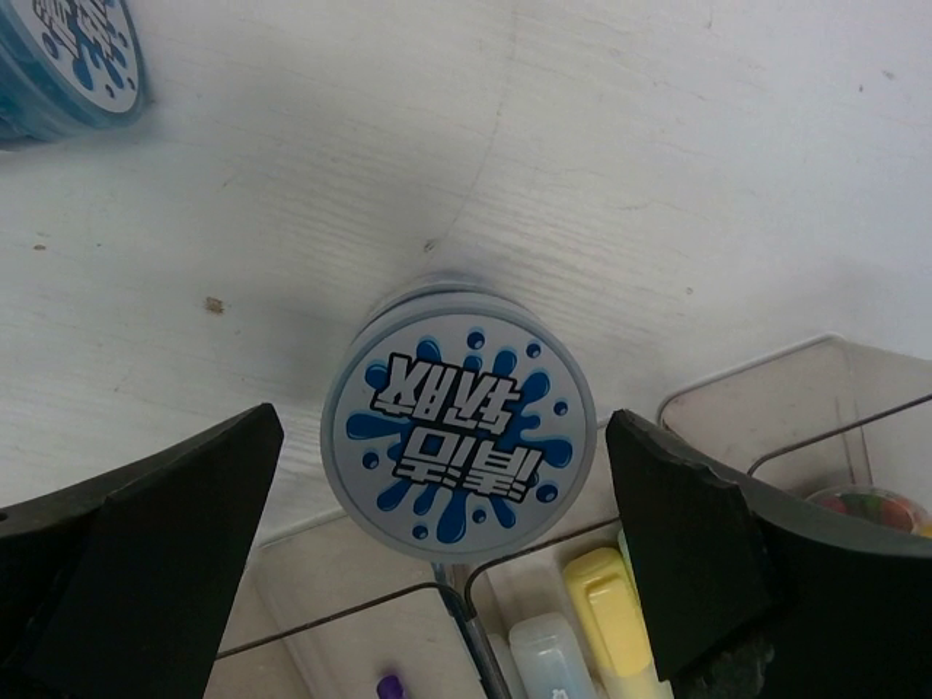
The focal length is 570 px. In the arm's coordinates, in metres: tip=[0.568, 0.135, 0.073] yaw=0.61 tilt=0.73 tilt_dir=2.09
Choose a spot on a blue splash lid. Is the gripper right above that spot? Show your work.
Blue splash lid: at (457, 433)
Where the gripper would land: (442, 421)
Error right in the image ≈ 0.003 m
Error up in the image ≈ 0.003 m
Image right, in the arm's axes = (cos(yaw), sin(yaw)) = (cos(0.61), sin(0.61)) = (0.820, 0.573)
Image up, in the arm's axes = (-sin(yaw), cos(yaw)) = (-0.573, 0.820)
Move = error right × image right + error up × image up = 0.003 × (0.820, 0.573) + 0.003 × (-0.573, 0.820) = (0.001, 0.004) m
New position = tip + move = (0.568, 0.135) + (0.001, 0.004) = (0.569, 0.139) m
Length of the move = √(0.001² + 0.004²) = 0.004 m
Lined up (within 0.02 m)? 0.004 < 0.02, so yes
